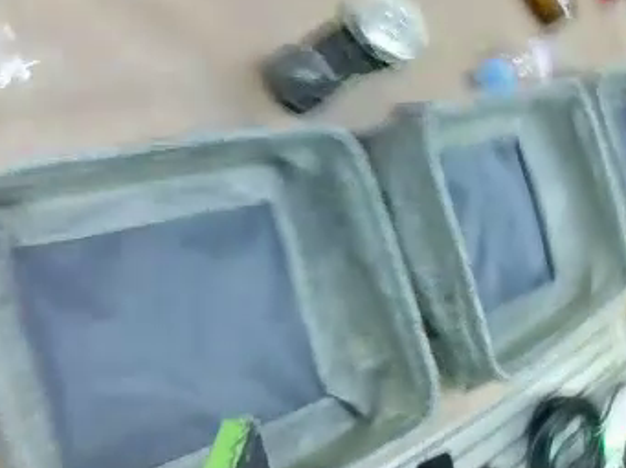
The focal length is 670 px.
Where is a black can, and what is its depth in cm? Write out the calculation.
Pixel: (346, 50)
Edges: (328, 20), (356, 76)
Size in pixels = sqrt((356 - 328)^2 + (76 - 20)^2) = 63 px
Real size ≈ 4.6 cm
Distance from the camera = focal length * real size / size in pixels = 670 * 4.6 / 63 = 48.9 cm
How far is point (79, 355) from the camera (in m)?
0.40
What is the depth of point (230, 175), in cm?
47.7
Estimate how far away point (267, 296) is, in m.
0.49
